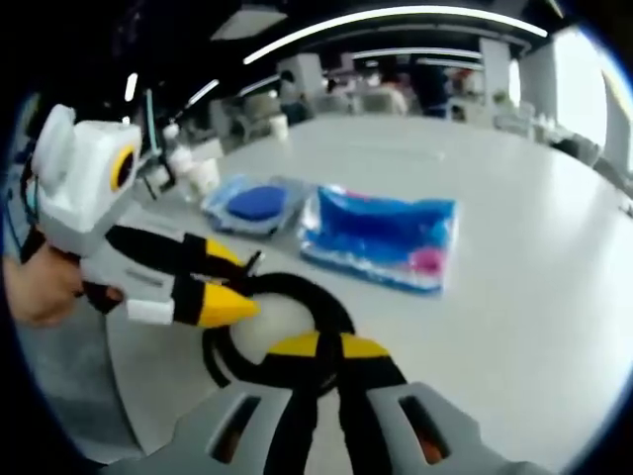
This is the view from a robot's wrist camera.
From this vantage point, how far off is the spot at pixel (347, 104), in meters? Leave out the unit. 2.514
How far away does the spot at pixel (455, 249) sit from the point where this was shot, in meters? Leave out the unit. 0.167
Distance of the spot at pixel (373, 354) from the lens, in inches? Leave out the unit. 3.1
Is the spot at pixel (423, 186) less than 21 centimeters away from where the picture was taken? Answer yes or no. no
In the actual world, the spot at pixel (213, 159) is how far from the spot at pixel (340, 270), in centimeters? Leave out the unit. 31.7
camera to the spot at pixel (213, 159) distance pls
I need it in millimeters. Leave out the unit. 324
